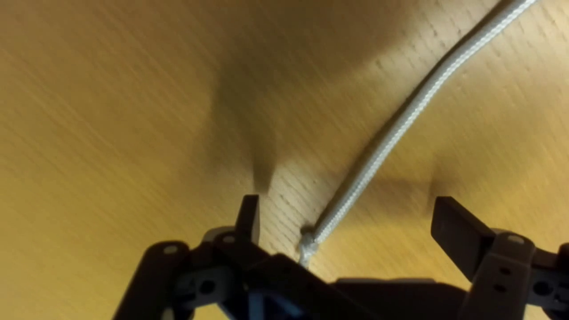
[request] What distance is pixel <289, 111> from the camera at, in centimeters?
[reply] Approx. 16.4 centimeters.
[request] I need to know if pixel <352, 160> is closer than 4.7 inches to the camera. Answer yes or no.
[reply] No.
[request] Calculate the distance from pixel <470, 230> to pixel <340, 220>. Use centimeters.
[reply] Approx. 7.0 centimeters.
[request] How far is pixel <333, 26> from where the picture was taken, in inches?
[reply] Approx. 5.8 inches.
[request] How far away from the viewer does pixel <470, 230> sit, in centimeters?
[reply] Approx. 12.8 centimeters.
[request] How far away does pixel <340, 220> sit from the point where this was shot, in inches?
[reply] Approx. 7.2 inches.
